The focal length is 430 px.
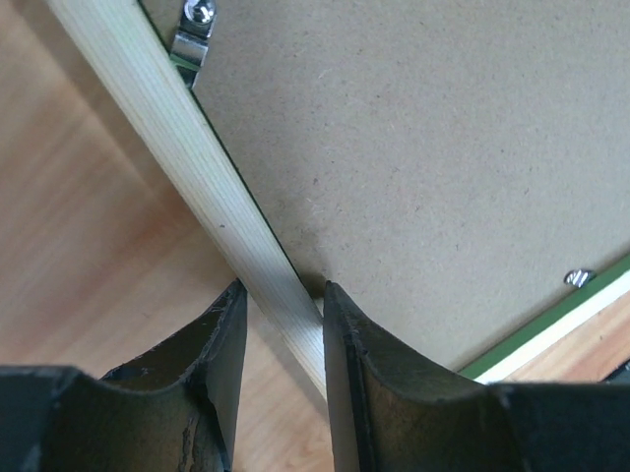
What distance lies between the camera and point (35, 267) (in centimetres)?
11.7

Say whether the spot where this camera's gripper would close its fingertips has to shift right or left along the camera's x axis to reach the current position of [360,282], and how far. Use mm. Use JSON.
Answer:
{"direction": "right", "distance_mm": 28}

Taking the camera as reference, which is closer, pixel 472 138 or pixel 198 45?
pixel 198 45

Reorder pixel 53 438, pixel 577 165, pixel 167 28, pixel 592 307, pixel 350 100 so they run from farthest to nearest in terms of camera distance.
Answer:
pixel 592 307 → pixel 577 165 → pixel 350 100 → pixel 167 28 → pixel 53 438

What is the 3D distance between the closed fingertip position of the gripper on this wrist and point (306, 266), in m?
0.012

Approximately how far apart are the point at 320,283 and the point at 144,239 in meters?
0.066

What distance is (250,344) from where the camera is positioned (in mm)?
164

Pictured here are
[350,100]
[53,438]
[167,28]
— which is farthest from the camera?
[350,100]

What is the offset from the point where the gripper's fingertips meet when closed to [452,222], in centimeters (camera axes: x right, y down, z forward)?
(6.4, -2.4, 2.0)

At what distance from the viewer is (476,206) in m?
0.168

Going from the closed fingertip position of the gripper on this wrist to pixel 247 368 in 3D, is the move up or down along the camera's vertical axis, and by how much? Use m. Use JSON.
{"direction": "down", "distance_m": 0.034}

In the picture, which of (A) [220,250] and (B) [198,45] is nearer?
(B) [198,45]

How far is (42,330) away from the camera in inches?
4.97

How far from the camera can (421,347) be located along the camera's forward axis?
20.6 centimetres

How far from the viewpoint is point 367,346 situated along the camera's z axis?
90mm

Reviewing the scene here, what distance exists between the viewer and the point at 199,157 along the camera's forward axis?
0.113 m

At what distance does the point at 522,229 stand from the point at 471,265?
0.026 m

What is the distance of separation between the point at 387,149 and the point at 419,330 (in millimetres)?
97

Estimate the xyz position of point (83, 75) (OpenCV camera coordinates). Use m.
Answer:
(-0.058, -0.040, 0.102)

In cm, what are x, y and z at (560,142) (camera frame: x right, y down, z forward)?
(9.4, -3.6, 16.8)

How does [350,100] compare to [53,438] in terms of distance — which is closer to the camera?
[53,438]

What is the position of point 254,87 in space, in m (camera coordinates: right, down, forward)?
(-0.016, -0.040, 0.113)

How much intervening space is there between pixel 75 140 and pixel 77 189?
1.4 cm

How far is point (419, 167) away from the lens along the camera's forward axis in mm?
148

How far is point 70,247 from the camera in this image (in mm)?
119

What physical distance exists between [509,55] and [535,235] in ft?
0.284

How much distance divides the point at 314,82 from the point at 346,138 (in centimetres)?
2.0
